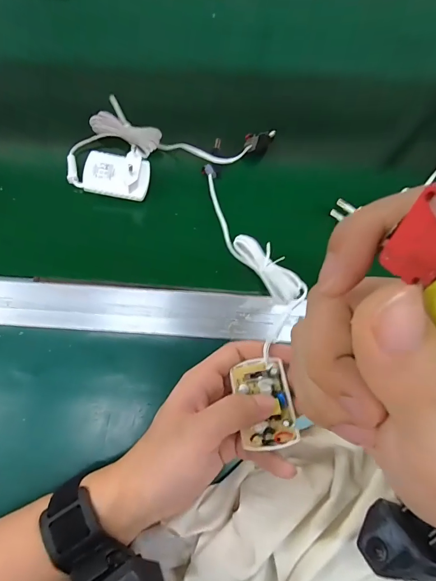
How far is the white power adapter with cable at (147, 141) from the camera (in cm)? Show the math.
Endpoints: (91, 116), (258, 152)
Actual size ~ 16.5 cm
Apparent size = sqrt((258 - 91)**2 + (152 - 116)**2) = 171 px
Focal length ~ 350 px
Depth = focal length * actual size / apparent size = 350 * 16.5 / 171 = 33.8 cm
